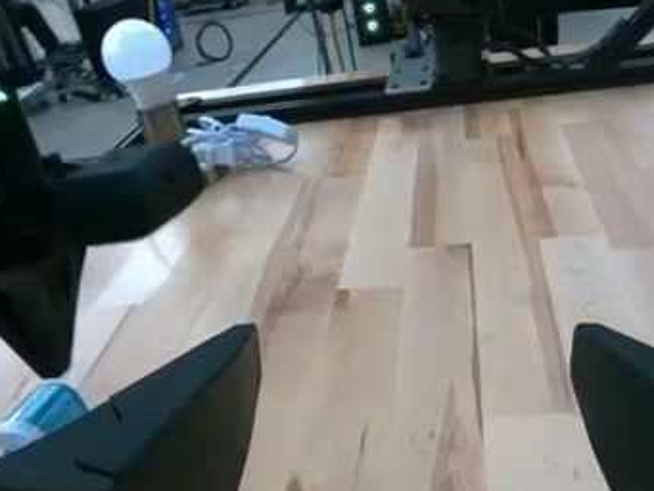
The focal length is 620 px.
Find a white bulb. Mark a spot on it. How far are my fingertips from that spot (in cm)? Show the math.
Where the fingertips would meet: pixel (421, 346), depth ≈ 11.0 cm
White bulb: pixel (135, 52), depth ≈ 53.3 cm
Forward = object depth - fingertip depth = 53.3 - 11.0 = 42.3 cm
Right of the fingertips ≈ -20.7 cm
Down from the fingertips ≈ -17.8 cm
Distance = √(forward² + right² + down²) = √(42.3² + (-20.7)² + (-17.8)²) = 50.3 cm
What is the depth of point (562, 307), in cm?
35.1
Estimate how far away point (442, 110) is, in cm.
64.9
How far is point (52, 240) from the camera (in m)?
0.27
